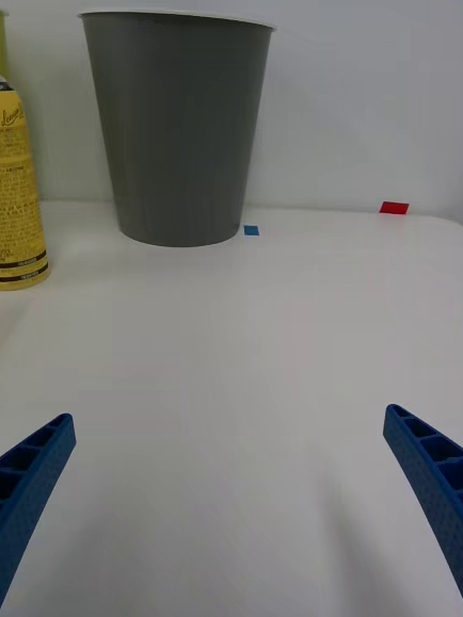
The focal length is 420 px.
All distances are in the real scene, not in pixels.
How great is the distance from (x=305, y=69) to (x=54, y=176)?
387 mm

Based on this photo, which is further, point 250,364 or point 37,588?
point 250,364

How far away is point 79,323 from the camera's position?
338 millimetres

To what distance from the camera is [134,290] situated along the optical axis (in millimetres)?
393

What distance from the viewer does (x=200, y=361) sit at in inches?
12.00

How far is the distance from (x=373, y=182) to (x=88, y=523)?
61.0 cm

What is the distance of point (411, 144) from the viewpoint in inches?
24.23

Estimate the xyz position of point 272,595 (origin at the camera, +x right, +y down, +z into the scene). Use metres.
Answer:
(0.017, 0.118, 0.173)

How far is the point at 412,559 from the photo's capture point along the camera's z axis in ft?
0.620

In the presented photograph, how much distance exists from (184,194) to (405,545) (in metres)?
0.375

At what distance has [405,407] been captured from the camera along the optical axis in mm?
275

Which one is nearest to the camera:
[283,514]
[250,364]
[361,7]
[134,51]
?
[283,514]

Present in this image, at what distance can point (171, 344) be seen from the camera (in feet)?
1.054

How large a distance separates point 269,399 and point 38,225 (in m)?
0.259

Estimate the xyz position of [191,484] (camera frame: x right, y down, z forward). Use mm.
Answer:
(-21, 90, 216)

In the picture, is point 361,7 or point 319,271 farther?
point 361,7

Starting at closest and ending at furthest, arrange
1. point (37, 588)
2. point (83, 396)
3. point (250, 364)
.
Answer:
point (37, 588) < point (83, 396) < point (250, 364)

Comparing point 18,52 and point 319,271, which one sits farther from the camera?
point 18,52

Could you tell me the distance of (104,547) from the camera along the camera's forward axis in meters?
0.185

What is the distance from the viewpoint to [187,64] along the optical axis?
1.250 ft

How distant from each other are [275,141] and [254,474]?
50.8 centimetres

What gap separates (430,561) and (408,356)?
16.5 cm

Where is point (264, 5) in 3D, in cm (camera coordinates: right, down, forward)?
(4.1, -38.1, 51.3)
